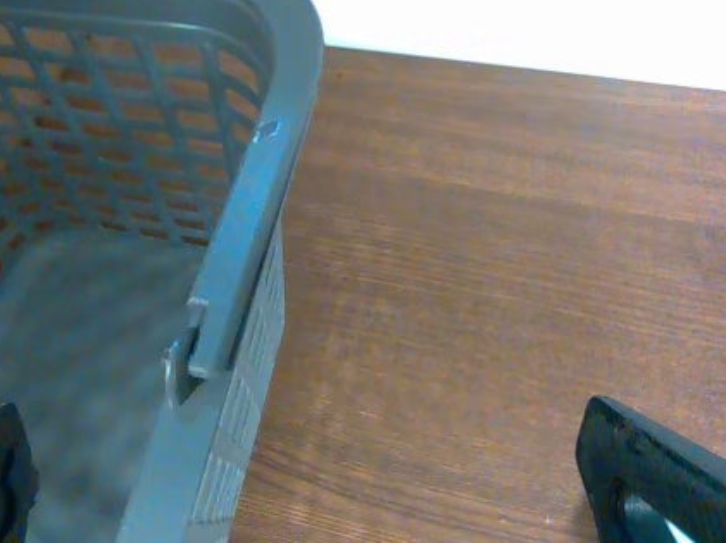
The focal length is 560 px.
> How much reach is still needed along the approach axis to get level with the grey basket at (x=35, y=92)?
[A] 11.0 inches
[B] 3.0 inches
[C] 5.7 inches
A
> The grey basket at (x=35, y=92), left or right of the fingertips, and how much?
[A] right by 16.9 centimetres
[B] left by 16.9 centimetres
B
